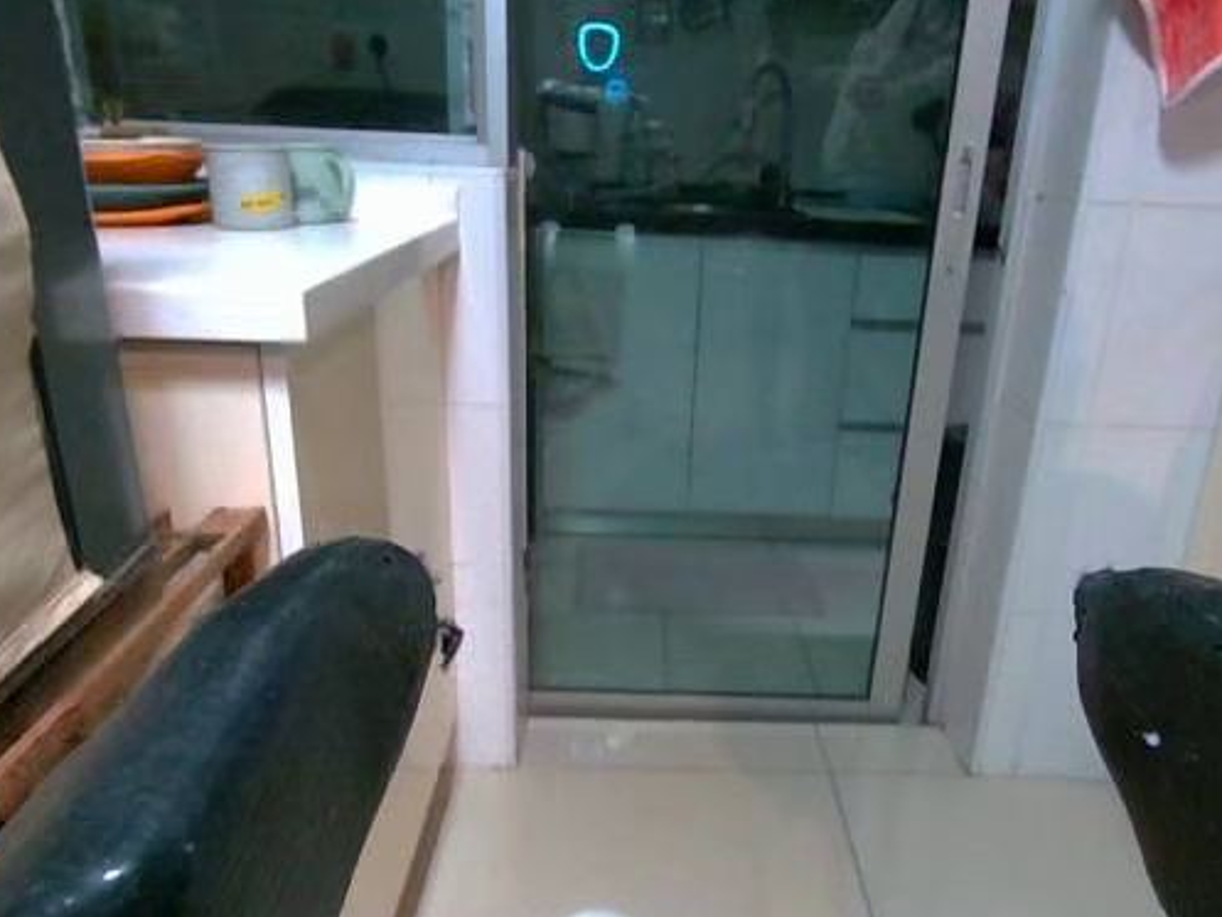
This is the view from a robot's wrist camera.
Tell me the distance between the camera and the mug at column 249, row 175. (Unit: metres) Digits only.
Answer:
0.91
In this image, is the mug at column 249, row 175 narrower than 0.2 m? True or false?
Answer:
True
